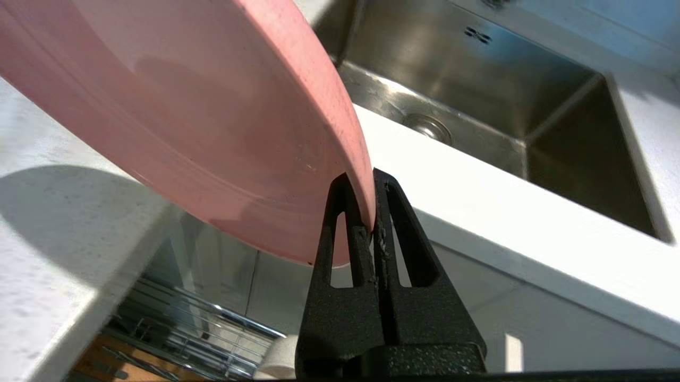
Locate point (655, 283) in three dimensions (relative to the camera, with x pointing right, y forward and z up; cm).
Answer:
(32.8, 35.5, -9.0)

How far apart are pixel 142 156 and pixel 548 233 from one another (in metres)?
0.37

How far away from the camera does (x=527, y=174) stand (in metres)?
0.77

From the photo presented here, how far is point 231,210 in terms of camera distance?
202 mm

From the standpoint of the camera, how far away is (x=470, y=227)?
1.089 feet

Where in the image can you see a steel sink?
(478, 90)

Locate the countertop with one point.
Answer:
(505,211)

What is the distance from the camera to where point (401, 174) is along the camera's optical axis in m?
0.34

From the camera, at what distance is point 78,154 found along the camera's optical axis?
0.28 m

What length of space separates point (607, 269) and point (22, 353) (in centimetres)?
48.1

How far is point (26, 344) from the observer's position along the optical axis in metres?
0.20

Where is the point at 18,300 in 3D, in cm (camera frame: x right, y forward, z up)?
(-20.3, 21.6, -6.6)

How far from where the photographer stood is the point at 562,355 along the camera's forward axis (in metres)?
0.46

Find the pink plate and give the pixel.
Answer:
[201,112]

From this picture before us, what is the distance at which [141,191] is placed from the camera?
27.5cm

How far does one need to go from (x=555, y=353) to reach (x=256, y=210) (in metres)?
0.48
